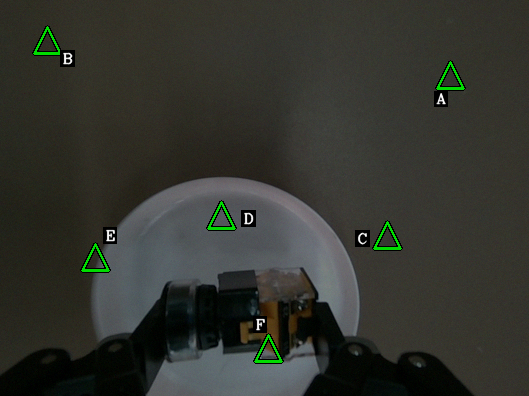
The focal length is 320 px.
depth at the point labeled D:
22.6 cm.
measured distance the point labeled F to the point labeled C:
13.4 cm.
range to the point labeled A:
21.6 cm.
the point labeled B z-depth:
21.6 cm.
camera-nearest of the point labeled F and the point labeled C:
The point labeled F.
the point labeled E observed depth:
23.7 cm.
